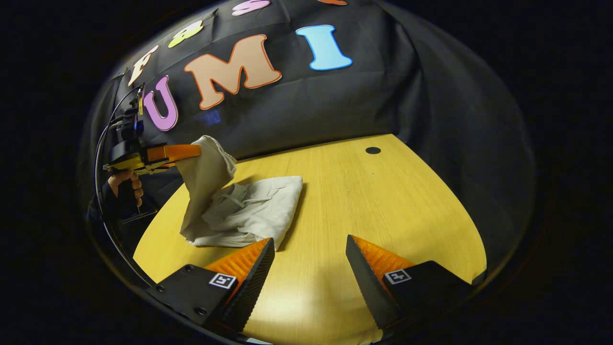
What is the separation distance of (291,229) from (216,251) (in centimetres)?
20.1

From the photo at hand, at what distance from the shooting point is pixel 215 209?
33.9 cm

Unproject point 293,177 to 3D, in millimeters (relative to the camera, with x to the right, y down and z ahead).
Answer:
(-39, 4, 422)

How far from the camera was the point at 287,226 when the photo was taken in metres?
0.292

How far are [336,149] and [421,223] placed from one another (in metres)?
0.436

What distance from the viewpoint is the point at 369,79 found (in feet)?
1.439

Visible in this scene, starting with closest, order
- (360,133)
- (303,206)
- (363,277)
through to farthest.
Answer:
1. (363,277)
2. (303,206)
3. (360,133)

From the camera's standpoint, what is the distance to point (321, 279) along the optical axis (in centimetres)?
19.9

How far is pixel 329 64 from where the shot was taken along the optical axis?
43.0 cm

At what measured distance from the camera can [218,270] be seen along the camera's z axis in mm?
75

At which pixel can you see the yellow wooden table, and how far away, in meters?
(364, 201), 0.325 meters

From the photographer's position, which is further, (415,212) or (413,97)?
(413,97)

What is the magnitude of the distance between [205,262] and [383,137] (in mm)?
778

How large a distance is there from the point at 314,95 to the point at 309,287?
0.641 m

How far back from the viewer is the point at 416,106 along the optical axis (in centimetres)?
47.1

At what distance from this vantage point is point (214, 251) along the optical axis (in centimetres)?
27.8

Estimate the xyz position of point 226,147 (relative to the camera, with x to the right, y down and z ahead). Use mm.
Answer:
(-395, -159, 666)

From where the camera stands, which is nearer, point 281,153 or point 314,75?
point 314,75
